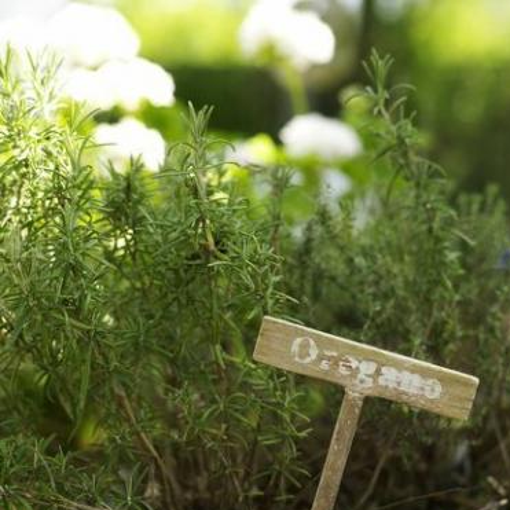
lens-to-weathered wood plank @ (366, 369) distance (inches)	34.1
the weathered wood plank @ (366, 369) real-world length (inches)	4.7
